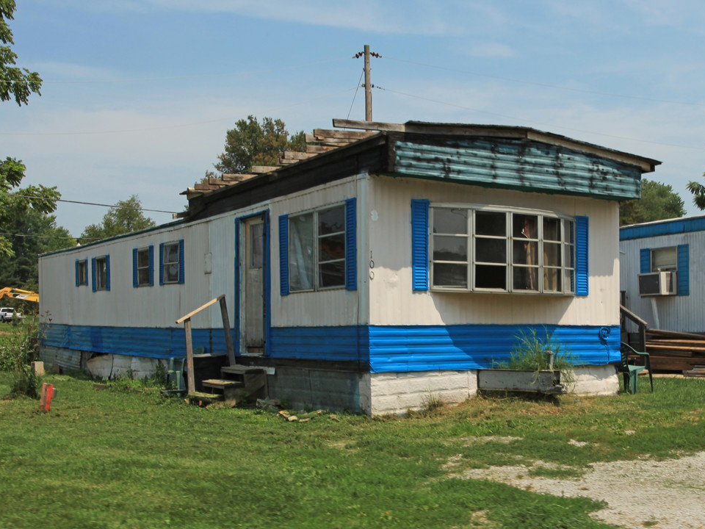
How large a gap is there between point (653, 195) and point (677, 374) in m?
53.1

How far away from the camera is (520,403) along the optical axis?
34.6ft

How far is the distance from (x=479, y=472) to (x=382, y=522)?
186 cm

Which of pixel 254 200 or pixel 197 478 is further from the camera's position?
pixel 254 200

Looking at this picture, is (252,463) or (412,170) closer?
(252,463)

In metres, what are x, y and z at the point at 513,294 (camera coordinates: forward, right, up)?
(11.25, 2.30, -0.44)

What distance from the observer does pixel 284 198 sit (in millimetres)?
12290

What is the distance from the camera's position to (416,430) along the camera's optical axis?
925 centimetres

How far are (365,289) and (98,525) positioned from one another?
5689 mm

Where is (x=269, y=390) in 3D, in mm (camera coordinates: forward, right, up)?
(12429, -1308, -1993)

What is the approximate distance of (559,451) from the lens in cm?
774

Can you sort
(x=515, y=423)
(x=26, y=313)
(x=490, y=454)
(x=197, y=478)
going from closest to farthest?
(x=197, y=478) < (x=490, y=454) < (x=515, y=423) < (x=26, y=313)

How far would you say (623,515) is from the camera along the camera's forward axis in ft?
17.9

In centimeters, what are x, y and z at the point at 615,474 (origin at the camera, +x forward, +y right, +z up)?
(676, 225, -180)

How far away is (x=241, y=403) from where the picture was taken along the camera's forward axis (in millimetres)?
12091

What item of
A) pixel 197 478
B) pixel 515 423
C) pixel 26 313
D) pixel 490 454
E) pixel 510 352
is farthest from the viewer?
pixel 26 313

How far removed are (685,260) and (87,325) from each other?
15206 millimetres

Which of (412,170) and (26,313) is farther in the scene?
(26,313)

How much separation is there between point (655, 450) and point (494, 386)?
11.5 ft

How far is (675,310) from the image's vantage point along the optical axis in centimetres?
1976

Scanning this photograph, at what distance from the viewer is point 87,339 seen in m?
20.3

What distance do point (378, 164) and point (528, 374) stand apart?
11.5ft

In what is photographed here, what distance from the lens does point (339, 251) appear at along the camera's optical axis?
11.1 m
